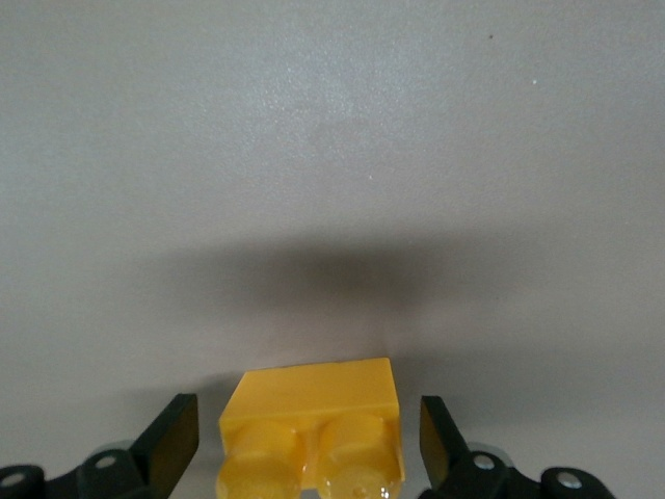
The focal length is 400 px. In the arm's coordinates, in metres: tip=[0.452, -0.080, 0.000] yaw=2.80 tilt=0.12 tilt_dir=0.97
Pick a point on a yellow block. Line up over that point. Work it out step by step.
Yellow block: pixel (312, 416)
Spot straight below the gripper: (310, 406)
Gap right in the picture ≈ 0.004 m
Gap up in the picture ≈ 0.014 m (measured parallel to the ground, though from here the point appears below the landing spot)
Picture right, in the arm's axes = (cos(yaw), sin(yaw)) = (cos(2.80), sin(2.80)) = (-0.942, 0.335)
Picture up, in the arm's axes = (-sin(yaw), cos(yaw)) = (-0.335, -0.942)
Move = gap right × picture right + gap up × picture up = 0.004 × (-0.942, 0.335) + 0.014 × (-0.335, -0.942) = (-0.008, -0.012) m
Target = tip + move = (0.452, -0.080) + (-0.008, -0.012) = (0.444, -0.092) m
Distance to move = √((-0.008)² + (-0.012)²) = 0.014 m
Lined up to begin with (within 0.02 m)? 0.014 < 0.02, so yes
